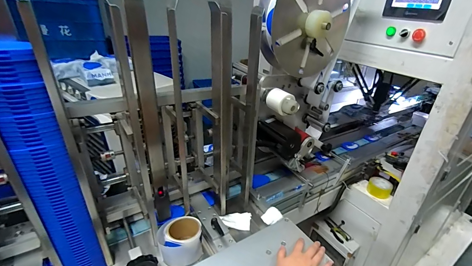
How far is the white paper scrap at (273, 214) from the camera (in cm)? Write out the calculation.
Edges: (263, 222), (279, 210)
Real span ~ 6.2 cm
Span in pixels = sqrt((279 - 263)**2 + (222 - 210)**2) = 20 px
Focal length ~ 250 px
Depth = focal length * real span / span in pixels = 250 * 6.2 / 20 = 77.5 cm
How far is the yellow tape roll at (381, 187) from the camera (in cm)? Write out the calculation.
Edges: (368, 183), (391, 192)
Real span ~ 11.5 cm
Span in pixels = sqrt((391 - 368)**2 + (192 - 183)**2) = 25 px
Depth = focal length * real span / span in pixels = 250 * 11.5 / 25 = 115.0 cm
